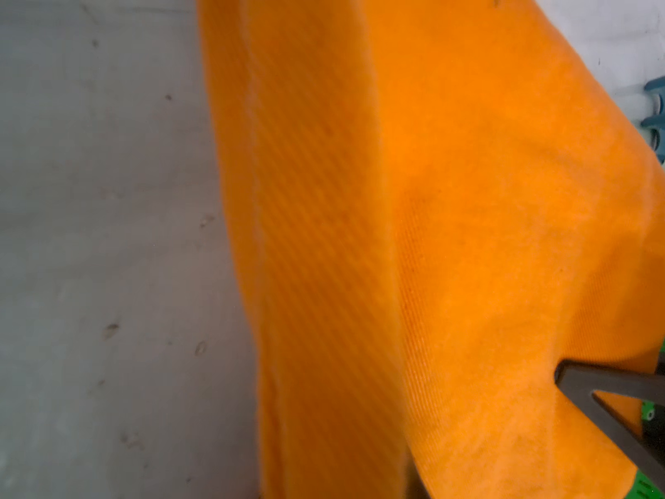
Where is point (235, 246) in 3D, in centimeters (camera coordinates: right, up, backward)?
(-2.8, 0.1, -8.3)

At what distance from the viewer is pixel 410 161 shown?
0.275ft

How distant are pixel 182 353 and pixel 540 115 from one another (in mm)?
152

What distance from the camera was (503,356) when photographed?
119mm

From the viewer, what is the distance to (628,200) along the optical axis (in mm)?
138

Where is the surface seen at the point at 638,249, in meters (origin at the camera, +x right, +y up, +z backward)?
(0.171, 0.000, -0.142)

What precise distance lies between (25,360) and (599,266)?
225 mm

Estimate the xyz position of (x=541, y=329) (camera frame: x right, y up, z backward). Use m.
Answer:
(0.105, -0.037, -0.131)

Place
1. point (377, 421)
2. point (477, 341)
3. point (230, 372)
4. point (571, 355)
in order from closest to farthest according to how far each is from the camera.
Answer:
point (377, 421) → point (230, 372) → point (477, 341) → point (571, 355)

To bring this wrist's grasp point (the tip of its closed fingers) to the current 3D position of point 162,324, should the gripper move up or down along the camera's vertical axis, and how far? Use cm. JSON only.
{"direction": "up", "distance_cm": 3.1}

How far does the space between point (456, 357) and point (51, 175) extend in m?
0.13

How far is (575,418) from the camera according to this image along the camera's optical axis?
0.15 metres

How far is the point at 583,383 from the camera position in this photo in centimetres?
13.8

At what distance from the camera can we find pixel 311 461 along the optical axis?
6.3cm

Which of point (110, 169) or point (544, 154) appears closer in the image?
point (110, 169)

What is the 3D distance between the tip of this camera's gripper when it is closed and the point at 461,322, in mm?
49

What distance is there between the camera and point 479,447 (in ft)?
0.38

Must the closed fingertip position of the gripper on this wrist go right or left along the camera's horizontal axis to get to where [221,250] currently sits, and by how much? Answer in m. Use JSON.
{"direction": "left", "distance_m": 0.040}

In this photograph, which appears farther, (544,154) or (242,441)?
(544,154)

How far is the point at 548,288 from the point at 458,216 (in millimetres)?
74

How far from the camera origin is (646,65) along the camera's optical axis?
0.24 m

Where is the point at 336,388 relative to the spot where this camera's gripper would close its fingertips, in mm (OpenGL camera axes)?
(-7, 20, 33)

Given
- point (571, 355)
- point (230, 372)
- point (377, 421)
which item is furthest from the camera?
point (571, 355)

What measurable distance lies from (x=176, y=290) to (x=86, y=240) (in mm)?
22

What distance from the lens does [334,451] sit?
0.204ft

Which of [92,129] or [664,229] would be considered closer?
[92,129]

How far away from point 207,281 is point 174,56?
0.06 meters
